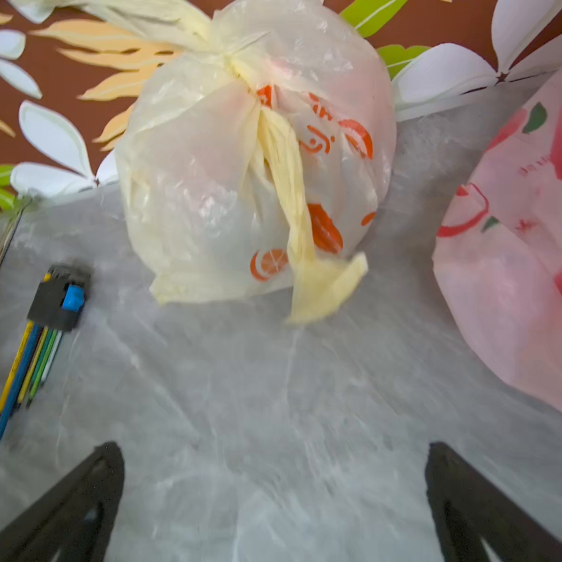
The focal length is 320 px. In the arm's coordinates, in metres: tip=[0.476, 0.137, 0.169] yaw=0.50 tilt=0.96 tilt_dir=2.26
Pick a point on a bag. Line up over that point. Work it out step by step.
Bag: pixel (256, 149)
Where the gripper would land: (329, 457)
Error right in the image ~ -0.021 m
Error up in the image ~ 0.166 m
Image right, in the arm's axes = (cos(yaw), sin(yaw)) = (cos(0.50), sin(0.50)) = (0.878, 0.479)
Image up, in the arm's axes = (-sin(yaw), cos(yaw)) = (-0.479, 0.878)
Move = error right * image right + error up * image up = -0.021 * (0.878, 0.479) + 0.166 * (-0.479, 0.878) = (-0.098, 0.136) m
Target = tip + move = (0.476, 0.137) + (-0.098, 0.136) = (0.378, 0.273) m
Length of the move = sqrt((-0.098)**2 + 0.136**2) = 0.168 m
Lined up before moving (within 0.02 m)? 0.168 >= 0.02, so no
